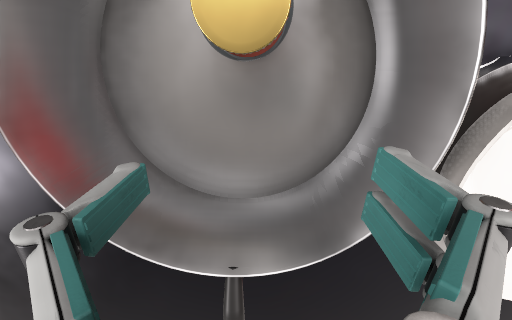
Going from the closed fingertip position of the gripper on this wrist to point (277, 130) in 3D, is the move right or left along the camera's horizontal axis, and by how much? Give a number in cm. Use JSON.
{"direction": "right", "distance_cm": 2.3}

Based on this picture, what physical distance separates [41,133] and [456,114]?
29.0 centimetres

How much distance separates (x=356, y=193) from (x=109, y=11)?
28.2 centimetres

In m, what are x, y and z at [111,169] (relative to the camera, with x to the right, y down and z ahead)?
(-0.140, 0.009, 0.230)

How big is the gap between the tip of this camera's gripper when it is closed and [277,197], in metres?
0.16

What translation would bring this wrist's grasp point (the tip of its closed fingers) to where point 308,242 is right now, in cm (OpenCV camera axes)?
(4.6, 6.3, 8.5)

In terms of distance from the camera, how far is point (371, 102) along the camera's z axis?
0.24 meters

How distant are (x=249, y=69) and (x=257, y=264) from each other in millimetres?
185

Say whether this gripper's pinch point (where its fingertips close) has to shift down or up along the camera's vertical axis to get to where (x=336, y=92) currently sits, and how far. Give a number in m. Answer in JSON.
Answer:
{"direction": "up", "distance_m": 0.081}

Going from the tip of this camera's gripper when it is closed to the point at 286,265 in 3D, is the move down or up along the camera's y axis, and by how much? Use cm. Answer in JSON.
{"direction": "down", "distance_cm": 7.9}

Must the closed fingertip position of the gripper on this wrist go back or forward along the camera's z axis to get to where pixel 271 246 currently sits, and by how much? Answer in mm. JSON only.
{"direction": "forward", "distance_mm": 96}

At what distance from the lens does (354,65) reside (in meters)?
0.23

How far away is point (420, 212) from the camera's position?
0.09 metres

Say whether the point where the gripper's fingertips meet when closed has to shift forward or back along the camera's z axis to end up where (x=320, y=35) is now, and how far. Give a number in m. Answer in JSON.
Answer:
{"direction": "forward", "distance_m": 0.094}

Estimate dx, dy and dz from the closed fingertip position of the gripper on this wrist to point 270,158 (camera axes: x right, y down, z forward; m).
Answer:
(0.016, -0.013, 0.145)

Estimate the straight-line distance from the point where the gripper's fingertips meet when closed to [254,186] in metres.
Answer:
0.16

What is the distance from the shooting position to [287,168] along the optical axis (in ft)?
0.92

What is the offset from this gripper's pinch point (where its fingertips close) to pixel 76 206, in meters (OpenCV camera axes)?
(-0.068, 0.006, -0.041)

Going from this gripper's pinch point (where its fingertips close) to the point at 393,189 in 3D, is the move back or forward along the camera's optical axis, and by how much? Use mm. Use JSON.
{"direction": "back", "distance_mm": 23}

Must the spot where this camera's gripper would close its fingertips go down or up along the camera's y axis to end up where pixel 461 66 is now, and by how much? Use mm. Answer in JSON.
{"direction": "up", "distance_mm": 68}
